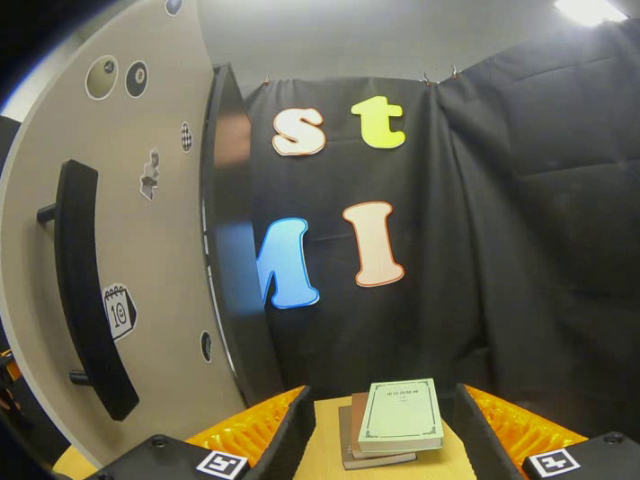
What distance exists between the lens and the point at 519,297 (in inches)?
26.58

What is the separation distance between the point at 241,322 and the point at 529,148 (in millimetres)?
879

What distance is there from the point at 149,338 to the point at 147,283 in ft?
0.192

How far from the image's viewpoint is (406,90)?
1.039 m

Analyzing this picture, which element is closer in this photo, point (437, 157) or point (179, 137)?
point (179, 137)

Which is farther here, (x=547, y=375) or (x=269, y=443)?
(x=547, y=375)

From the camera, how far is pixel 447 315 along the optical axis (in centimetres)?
84.4

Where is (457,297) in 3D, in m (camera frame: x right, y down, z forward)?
(0.445, 0.211, 0.833)

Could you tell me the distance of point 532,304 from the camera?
649 mm

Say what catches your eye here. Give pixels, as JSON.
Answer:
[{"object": "door", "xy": [111, 237]}]

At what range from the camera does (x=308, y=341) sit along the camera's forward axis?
877 mm

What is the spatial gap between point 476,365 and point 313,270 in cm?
67.9

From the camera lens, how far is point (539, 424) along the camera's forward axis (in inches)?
2.54

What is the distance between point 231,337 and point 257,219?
0.594 m

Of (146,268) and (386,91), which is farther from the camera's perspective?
(386,91)

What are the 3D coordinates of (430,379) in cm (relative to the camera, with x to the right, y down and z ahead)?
(25.1, 37.9, 57.1)

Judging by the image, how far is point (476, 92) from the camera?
806mm

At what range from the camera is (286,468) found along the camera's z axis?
7.7 centimetres
